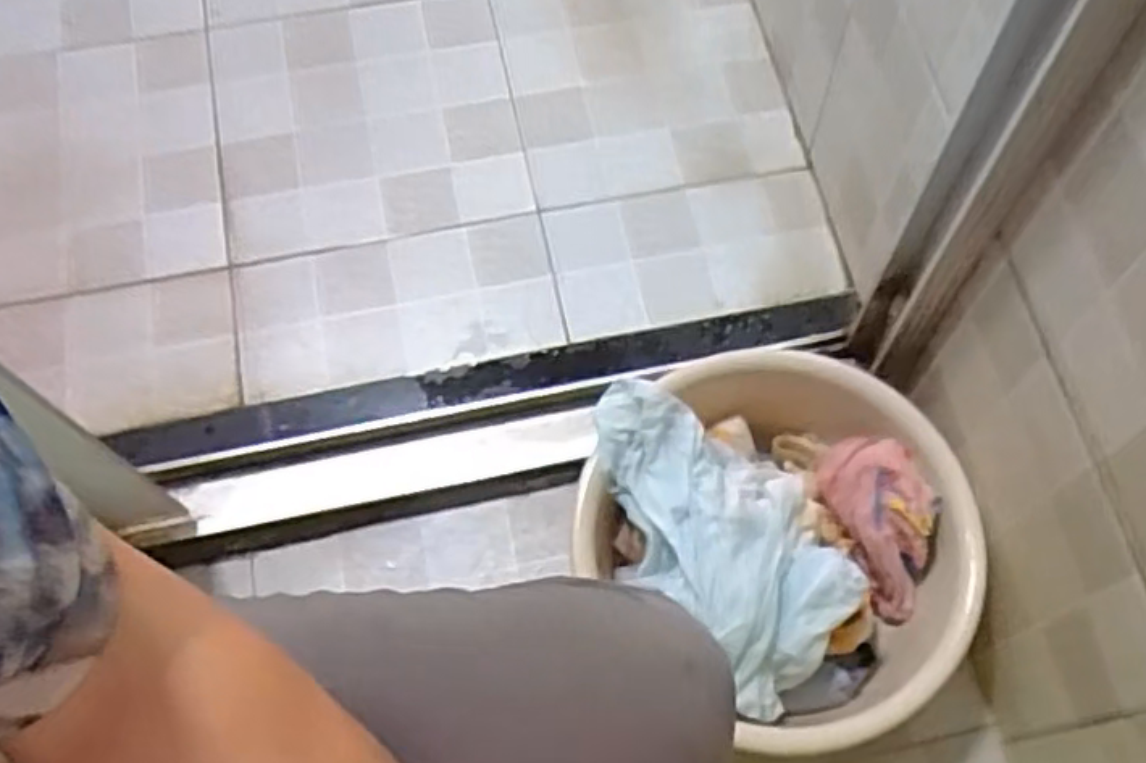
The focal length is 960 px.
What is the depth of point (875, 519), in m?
0.777
